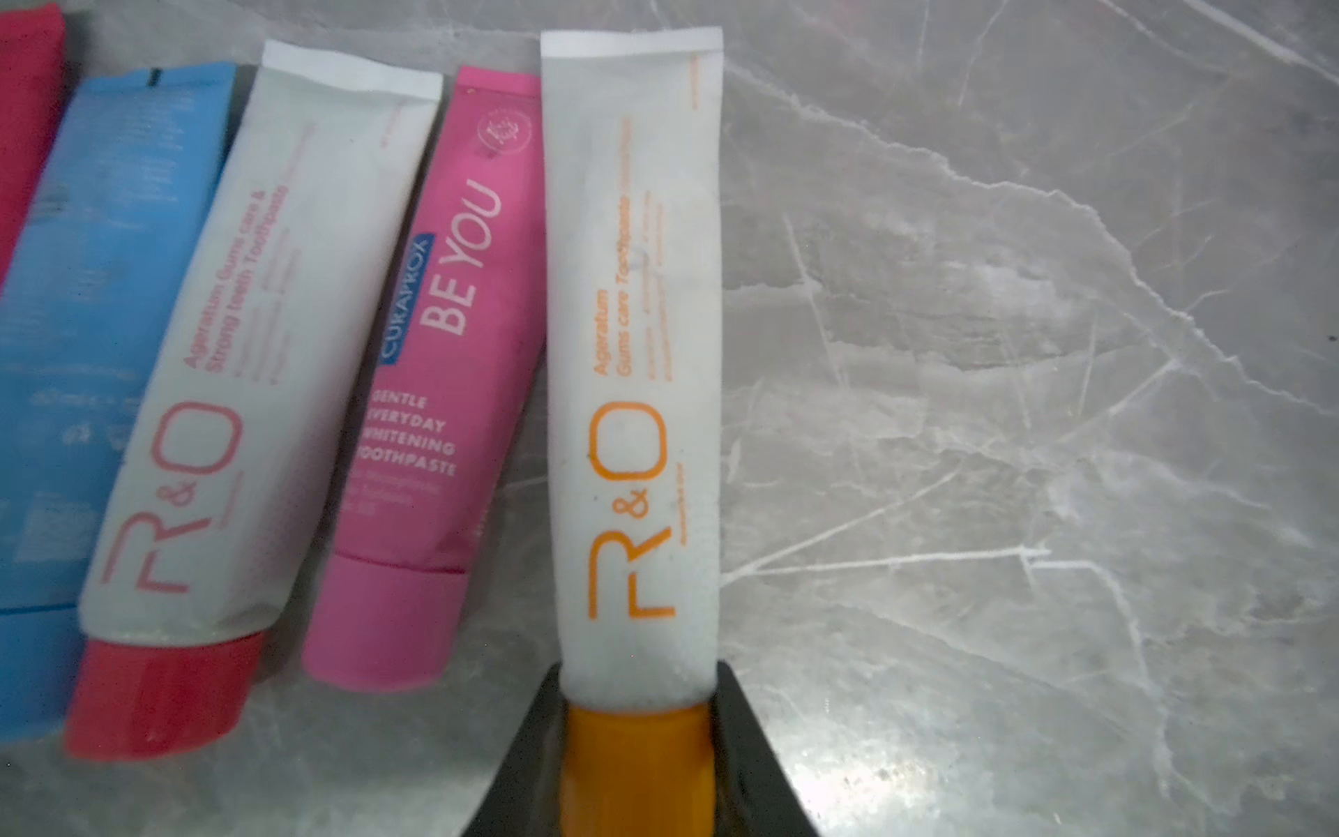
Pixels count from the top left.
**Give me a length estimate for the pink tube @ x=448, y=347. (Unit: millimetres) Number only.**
145

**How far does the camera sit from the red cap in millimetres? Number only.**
89

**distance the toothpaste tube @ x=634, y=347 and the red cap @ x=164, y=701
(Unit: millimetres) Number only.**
110

